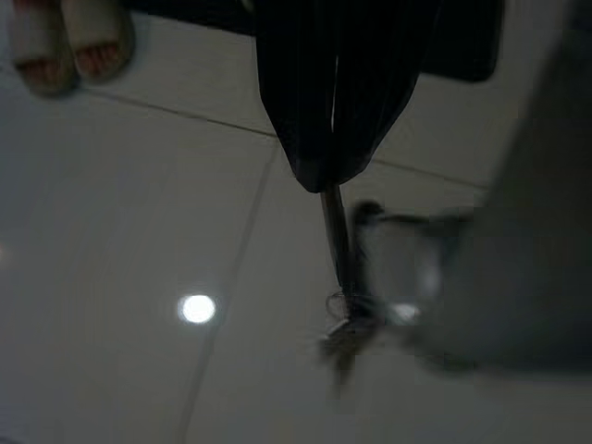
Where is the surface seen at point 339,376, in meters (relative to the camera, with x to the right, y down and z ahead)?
(0.062, 0.231, 0.547)

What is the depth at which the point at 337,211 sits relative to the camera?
113 millimetres

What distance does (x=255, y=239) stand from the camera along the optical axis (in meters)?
0.609

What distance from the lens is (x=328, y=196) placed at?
0.357 ft

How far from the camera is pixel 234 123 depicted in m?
0.655

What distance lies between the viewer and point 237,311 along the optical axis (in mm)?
587

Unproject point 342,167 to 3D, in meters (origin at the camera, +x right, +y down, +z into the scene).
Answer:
(0.011, -0.012, 0.089)

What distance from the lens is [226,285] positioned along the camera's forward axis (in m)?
0.599

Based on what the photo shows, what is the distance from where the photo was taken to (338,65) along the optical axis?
0.238 ft

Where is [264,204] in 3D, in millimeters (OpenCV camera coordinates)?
(-53, -21, 612)

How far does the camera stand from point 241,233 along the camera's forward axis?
615 mm

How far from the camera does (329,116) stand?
0.078 metres
